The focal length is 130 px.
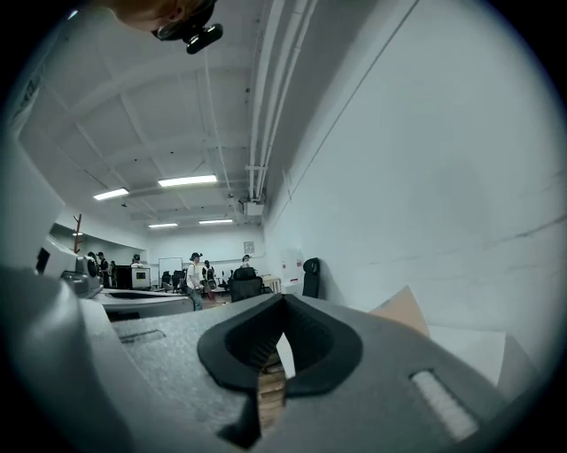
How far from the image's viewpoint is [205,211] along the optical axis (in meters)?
4.476

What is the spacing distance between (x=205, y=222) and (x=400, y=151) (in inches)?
215.55

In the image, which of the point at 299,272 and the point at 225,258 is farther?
the point at 225,258

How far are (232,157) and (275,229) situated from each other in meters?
2.087

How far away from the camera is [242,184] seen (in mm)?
3703

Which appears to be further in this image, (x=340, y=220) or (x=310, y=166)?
(x=310, y=166)

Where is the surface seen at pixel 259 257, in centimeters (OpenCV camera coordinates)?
(-99.9, 128.9, 518.0)

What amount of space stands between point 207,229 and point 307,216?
4713 mm

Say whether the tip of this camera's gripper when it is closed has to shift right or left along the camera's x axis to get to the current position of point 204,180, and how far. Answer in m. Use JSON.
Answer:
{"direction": "left", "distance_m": 1.533}

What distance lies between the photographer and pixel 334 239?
1.110 m

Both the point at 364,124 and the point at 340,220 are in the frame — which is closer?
the point at 364,124

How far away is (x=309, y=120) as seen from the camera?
1.303 m

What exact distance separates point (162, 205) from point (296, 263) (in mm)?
4829

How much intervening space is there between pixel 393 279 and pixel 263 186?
4061 mm

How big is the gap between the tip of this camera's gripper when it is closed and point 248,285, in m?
1.987

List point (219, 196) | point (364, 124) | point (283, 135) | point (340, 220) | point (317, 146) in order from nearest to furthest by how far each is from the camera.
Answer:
point (364, 124)
point (340, 220)
point (317, 146)
point (283, 135)
point (219, 196)

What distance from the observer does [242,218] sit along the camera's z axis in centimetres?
501.3

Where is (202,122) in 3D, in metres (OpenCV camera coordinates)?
(-1.495, -1.891, 1.846)

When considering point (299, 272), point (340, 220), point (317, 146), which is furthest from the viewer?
point (299, 272)

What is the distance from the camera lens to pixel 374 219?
2.315 feet

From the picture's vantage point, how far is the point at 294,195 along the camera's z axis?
6.575 feet

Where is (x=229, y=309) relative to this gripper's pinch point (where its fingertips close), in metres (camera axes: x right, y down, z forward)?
(-0.028, 0.000, -0.033)

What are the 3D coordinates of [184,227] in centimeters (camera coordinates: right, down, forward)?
(-402.8, 8.8, 467.2)

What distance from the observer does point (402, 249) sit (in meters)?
0.528

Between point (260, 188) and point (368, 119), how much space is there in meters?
2.641

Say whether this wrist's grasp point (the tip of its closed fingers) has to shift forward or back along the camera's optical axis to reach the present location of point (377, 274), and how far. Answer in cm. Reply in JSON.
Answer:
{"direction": "forward", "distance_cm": 56.6}

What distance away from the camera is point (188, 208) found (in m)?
4.037
